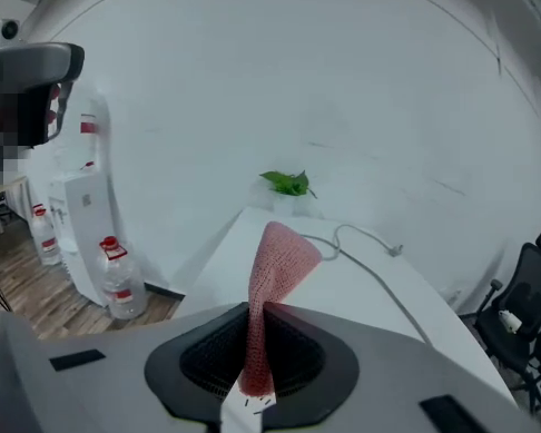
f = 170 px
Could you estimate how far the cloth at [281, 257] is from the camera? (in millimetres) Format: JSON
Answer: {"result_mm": 117}
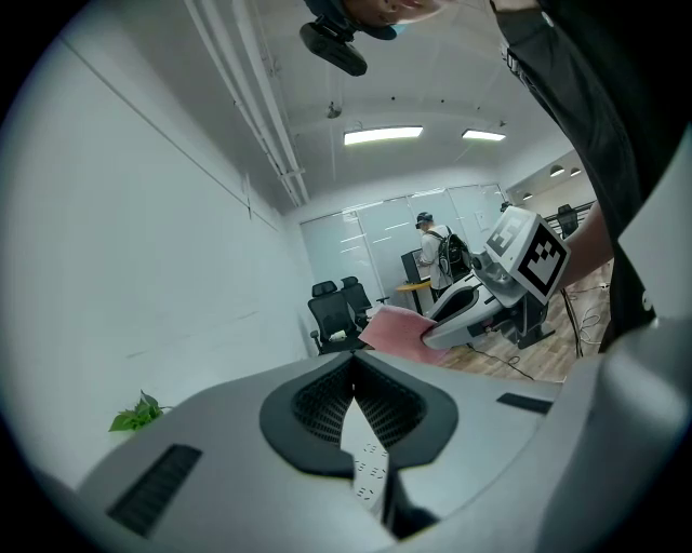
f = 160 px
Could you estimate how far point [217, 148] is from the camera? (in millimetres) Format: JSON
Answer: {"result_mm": 1007}
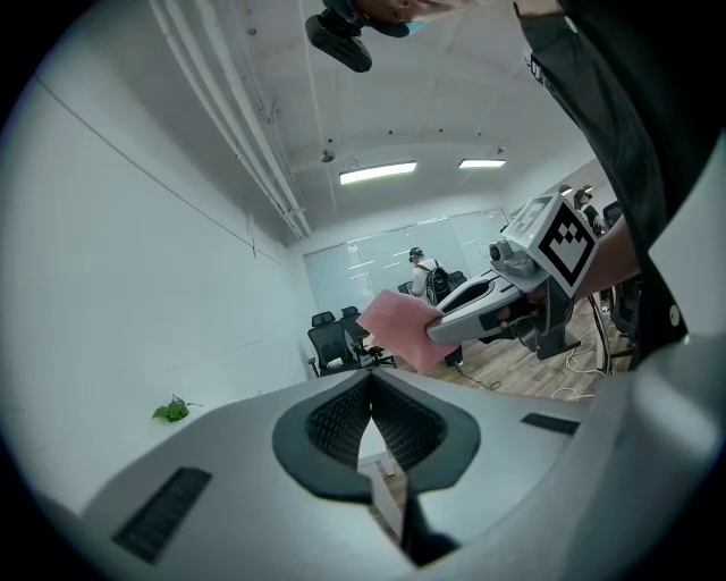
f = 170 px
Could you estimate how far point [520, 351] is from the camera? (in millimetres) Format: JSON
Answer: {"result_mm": 1601}
